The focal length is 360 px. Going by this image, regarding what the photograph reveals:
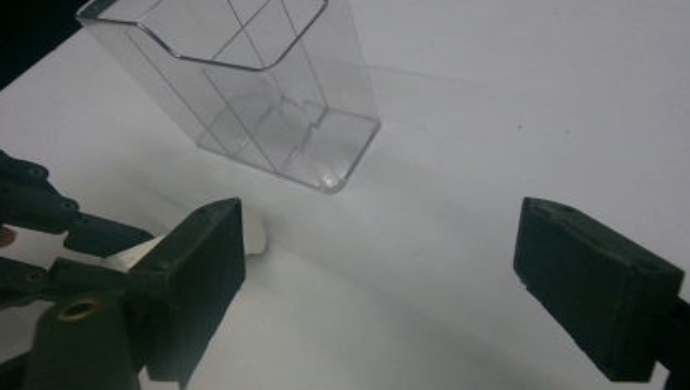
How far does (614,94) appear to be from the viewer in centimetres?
18.8

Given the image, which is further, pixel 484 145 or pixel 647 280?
pixel 484 145

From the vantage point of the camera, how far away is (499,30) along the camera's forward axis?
239 millimetres

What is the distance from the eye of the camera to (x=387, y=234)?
0.181m

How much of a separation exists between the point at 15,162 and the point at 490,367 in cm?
23.2

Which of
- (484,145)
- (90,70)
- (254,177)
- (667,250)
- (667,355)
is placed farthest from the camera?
(90,70)

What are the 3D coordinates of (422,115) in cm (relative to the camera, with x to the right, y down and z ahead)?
(4.6, -4.7, 21.7)

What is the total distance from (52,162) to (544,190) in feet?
1.192

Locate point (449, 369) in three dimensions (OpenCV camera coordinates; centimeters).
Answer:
(4.1, 6.8, 14.1)

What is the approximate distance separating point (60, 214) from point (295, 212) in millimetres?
113

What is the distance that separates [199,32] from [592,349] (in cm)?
21.2

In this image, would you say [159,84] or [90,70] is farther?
[90,70]

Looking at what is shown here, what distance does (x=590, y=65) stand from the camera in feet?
0.664

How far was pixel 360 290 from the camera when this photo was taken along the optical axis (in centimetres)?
16.8

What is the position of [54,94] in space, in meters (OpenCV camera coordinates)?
(-0.298, -0.103, 0.370)

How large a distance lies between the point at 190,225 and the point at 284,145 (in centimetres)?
10.0

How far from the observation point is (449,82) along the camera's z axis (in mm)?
225

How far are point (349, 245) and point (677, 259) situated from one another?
0.134m

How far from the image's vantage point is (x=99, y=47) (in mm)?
405

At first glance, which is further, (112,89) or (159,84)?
(112,89)

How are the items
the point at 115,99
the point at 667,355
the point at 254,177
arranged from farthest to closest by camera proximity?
the point at 115,99 → the point at 254,177 → the point at 667,355

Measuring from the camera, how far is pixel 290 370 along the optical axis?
0.515ft

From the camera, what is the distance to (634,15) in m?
0.213
